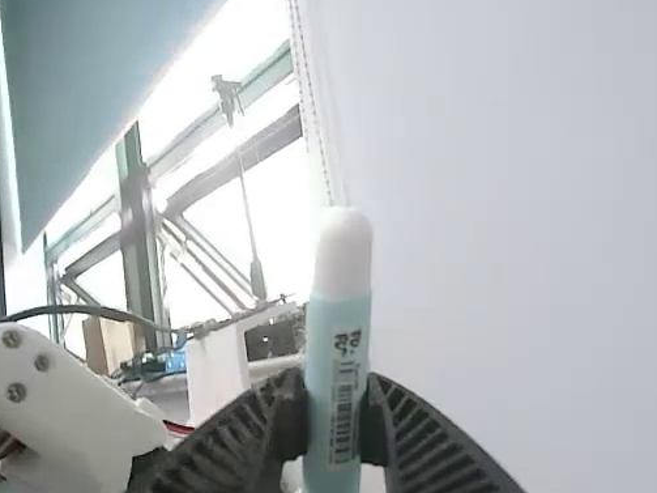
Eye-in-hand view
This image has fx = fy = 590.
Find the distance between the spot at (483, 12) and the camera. roughly 568 millimeters
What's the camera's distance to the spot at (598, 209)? roughly 492 millimeters
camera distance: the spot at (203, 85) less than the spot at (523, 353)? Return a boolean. false
